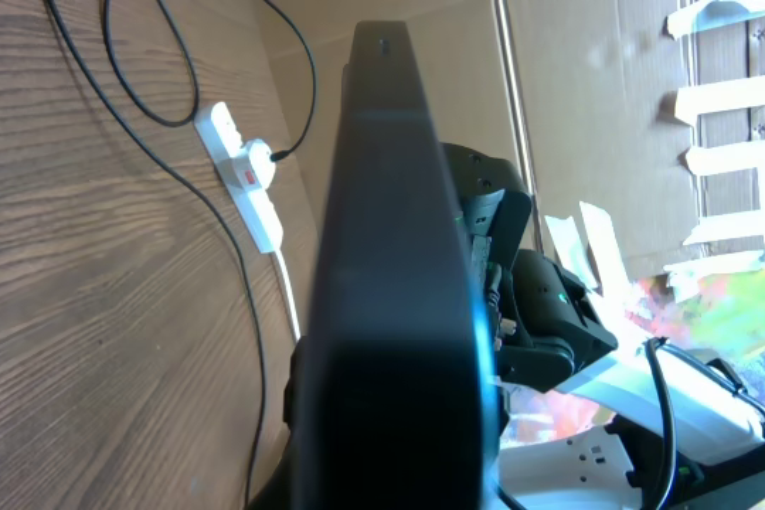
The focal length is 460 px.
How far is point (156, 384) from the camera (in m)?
0.363
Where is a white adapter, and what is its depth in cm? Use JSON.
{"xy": [244, 163], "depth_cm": 54.4}
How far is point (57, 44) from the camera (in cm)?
33.7
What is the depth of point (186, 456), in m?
0.378
